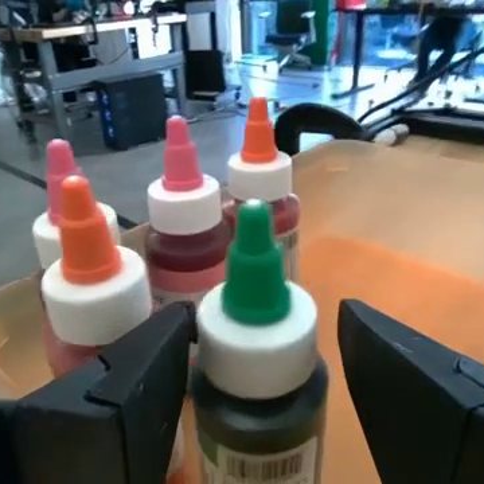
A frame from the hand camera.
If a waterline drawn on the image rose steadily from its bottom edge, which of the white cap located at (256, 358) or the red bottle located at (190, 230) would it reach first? the white cap
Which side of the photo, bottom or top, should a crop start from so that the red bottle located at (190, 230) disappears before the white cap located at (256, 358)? top
